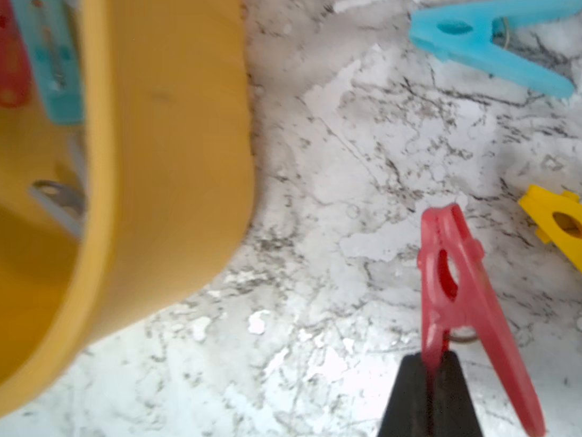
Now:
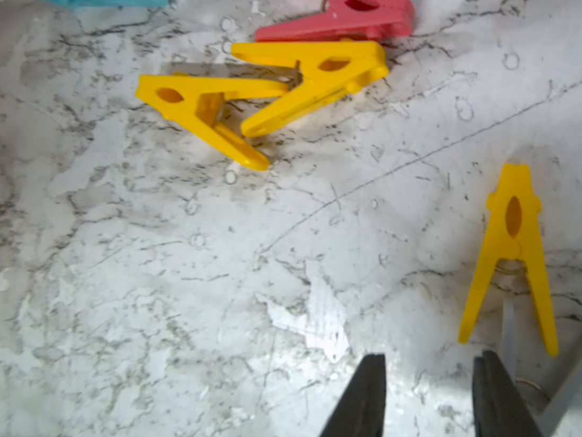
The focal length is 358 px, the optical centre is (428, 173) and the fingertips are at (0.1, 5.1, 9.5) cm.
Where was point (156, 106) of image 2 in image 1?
[546, 227]
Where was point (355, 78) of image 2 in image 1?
out of view
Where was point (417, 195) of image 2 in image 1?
out of view
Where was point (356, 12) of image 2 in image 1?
out of view
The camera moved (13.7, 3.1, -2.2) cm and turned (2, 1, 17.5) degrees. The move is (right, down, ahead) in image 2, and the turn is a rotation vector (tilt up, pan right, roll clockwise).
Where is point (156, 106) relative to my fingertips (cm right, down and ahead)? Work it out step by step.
Match in image 1: (546, 227)
Lens distortion: small
Corrected for the turn = (546, 227) rotated by (-2, -1, -17.5) degrees = (552, 202)
Shift in x = 552 - 156 = 396 px
Pixels from centre = 552 - 428 = 124 px
Depth = (focal length × move right - pixels from centre × move ahead) / shift = (358 × 13.7 - 124 × (-2.2)) / 396 = (4904.6 - (-272.8)) / 396 = 5177.4 / 396 = 13.1 cm
Right of the camera ≈ -10.0 cm
Down from the camera ≈ -2.3 cm
From the fingertips = (right, down, depth) - fingertips = (-10.0, -2.3, 13.1) - (0.1, 5.1, 9.5) = (-10.1, -7.4, 3.6) cm
Would closing now pinch that exact spot? no
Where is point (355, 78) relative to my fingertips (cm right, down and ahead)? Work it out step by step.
Match in image 1: out of view, so can't triangulate
Depth by eye ≈ 11.9 cm
Right of the camera ≈ -2.4 cm
Down from the camera ≈ -3.0 cm
From the fingertips = (right, down, depth) - fingertips = (-2.4, -3.0, 11.9) - (0.1, 5.1, 9.5) = (-2.5, -8.1, 2.4) cm
Would closing now pinch that exact spot? no
